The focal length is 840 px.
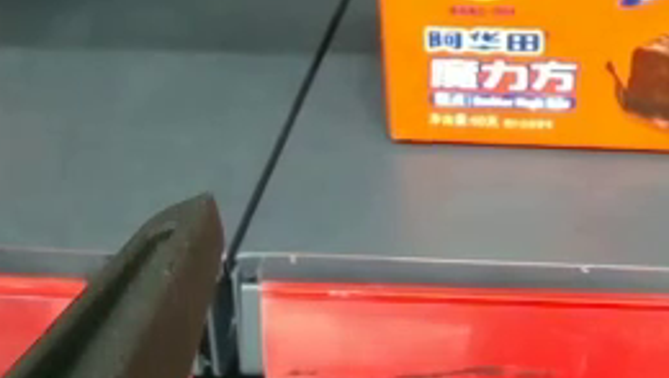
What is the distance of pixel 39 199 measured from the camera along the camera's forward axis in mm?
303

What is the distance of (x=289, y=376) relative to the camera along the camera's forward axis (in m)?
0.265

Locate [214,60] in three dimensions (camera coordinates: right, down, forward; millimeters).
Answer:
(-48, -54, 377)

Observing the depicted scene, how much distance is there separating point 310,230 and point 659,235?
0.110 metres

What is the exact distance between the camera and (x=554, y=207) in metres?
0.268

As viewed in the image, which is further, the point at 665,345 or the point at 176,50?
the point at 176,50

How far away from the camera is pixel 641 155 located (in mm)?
287

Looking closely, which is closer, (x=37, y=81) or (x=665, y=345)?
(x=665, y=345)

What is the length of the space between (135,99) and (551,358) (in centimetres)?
19.8

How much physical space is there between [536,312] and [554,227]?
3.0 cm

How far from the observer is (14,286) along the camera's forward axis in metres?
0.278

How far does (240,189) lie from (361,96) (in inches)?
2.82

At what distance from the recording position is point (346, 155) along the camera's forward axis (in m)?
0.305

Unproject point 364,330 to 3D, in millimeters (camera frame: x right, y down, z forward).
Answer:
(10, 43, 258)

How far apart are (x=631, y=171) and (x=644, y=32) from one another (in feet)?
0.155

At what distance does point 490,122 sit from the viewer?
0.296 metres

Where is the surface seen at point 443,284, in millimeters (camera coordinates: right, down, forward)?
(33, 29, 253)

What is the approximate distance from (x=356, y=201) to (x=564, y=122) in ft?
0.257

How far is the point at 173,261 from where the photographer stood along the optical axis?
0.110 meters

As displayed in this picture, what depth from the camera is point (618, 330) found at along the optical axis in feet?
0.791
